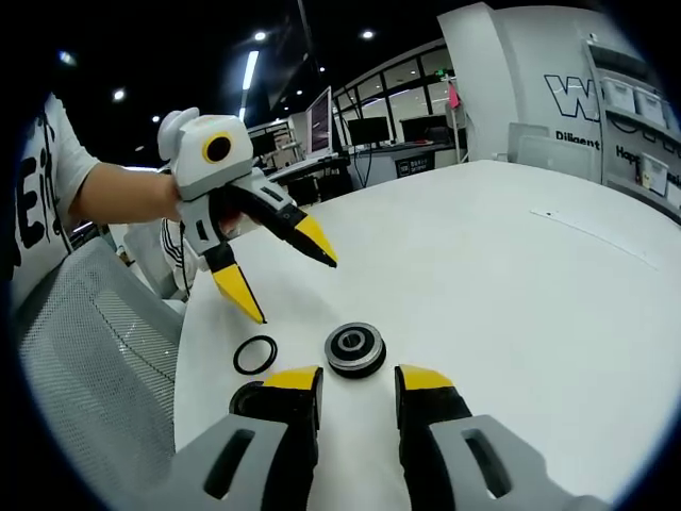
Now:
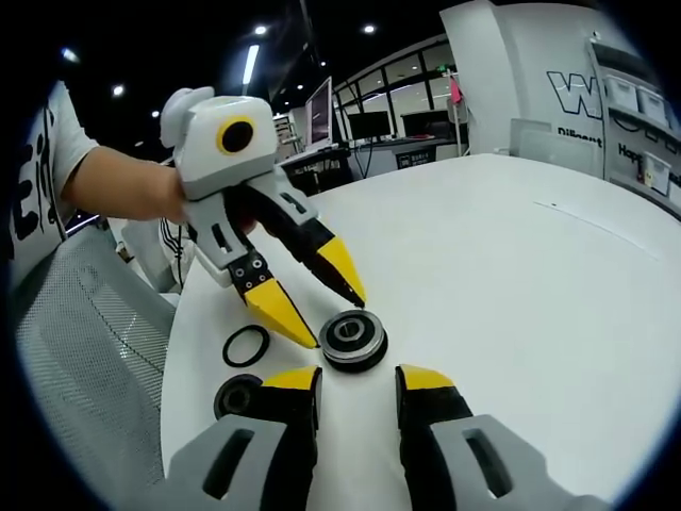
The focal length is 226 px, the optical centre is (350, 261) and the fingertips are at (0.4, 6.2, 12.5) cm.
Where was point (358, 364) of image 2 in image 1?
[359, 371]
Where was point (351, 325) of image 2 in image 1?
[353, 336]
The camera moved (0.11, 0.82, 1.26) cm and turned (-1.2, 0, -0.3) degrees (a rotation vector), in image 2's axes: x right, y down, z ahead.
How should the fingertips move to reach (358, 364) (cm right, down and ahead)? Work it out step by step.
Match in image 1: (359, 371)
Lens distortion: small
Without the rotation = (359, 371) rotated by (1.2, 0, 0.3) degrees = (358, 365)
Disparity in y = 365 − 364 = 1 px, too small to triangulate
Depth ≈ 12.6 cm
Right of the camera ≈ 0.5 cm
Down from the camera ≈ 6.1 cm
Offset = (right, down, depth) − fingertips = (0.5, 6.1, 12.6) − (0.4, 6.2, 12.5) = (0.1, -0.1, 0.1) cm
Between the fingers? yes
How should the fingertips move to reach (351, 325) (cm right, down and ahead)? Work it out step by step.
Match in image 1: (353, 336)
Lens distortion: small
Without the rotation = (353, 336) rotated by (1.2, 0, 0.3) degrees = (353, 331)
Disparity in y = 331 − 325 = 6 px, too small to triangulate
Depth ≈ 14.2 cm
Right of the camera = (x − centre x) × depth ÷ focal length = (351 − 350) × 14.2 ÷ 226 = 0.1 cm
Down from the camera = (y − centre y) × depth ÷ focal length = (325 − 261) × 14.2 ÷ 226 = 4.0 cm
Offset = (right, down, depth) − fingertips = (0.1, 4.0, 14.2) − (0.4, 6.2, 12.5) = (-0.3, -2.2, 1.7) cm
Between the fingers? no
